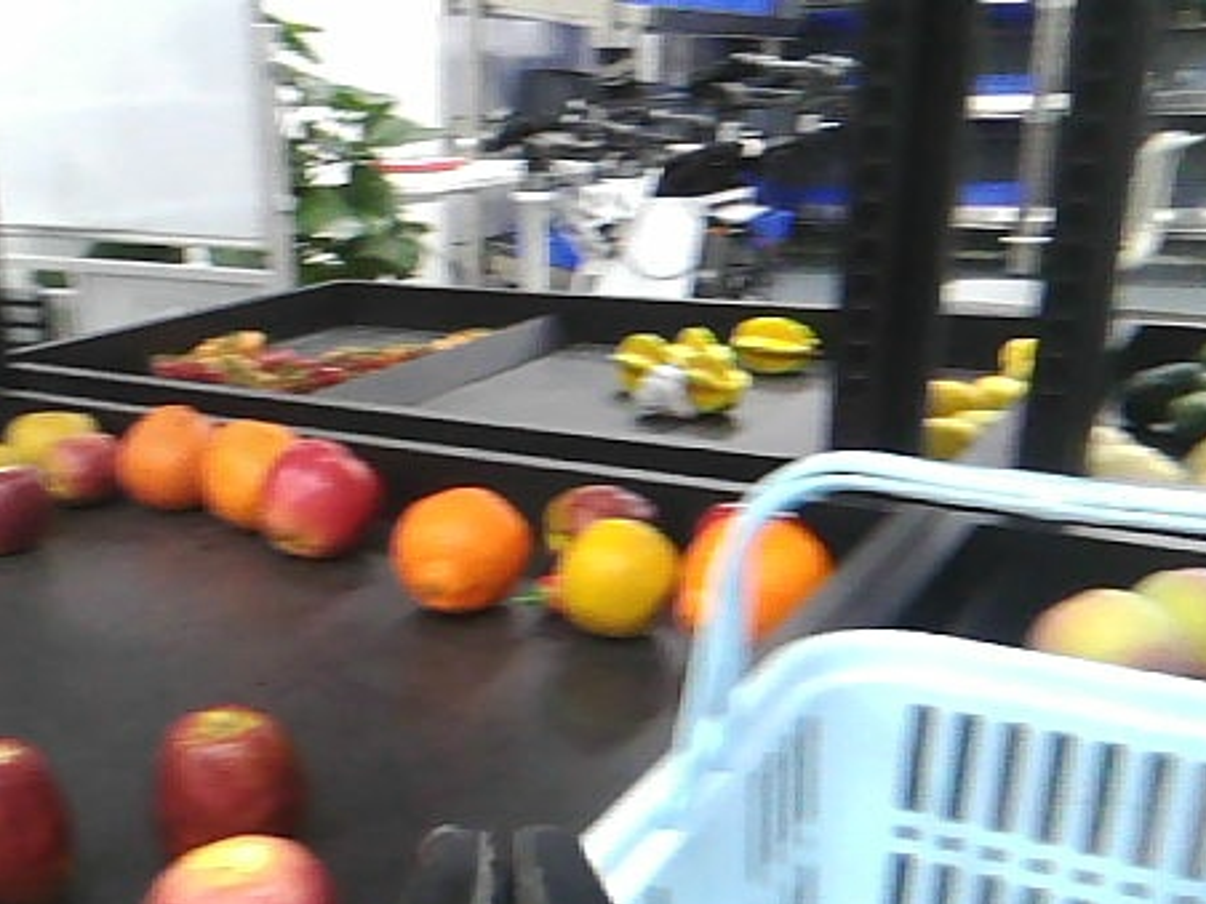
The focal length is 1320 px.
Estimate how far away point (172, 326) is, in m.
1.82
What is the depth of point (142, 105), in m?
2.08
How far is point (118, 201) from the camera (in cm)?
218.3
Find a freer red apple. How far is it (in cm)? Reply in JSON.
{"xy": [230, 774], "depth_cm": 60.2}
